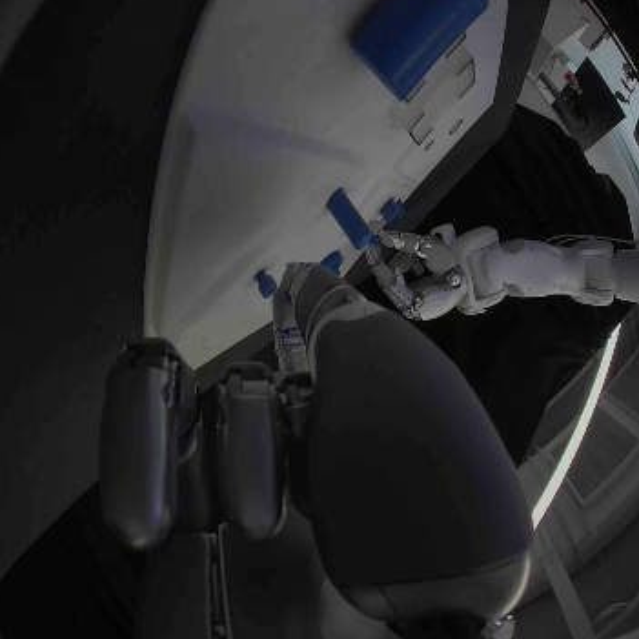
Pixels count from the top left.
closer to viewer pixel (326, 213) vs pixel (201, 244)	Pixel (201, 244).
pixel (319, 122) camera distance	11.7cm.
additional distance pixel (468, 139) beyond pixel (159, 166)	25.7cm.
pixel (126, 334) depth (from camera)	12.5cm.
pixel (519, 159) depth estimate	102.6cm.
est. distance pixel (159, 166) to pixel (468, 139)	45.7cm.
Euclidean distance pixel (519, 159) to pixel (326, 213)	158.2cm.
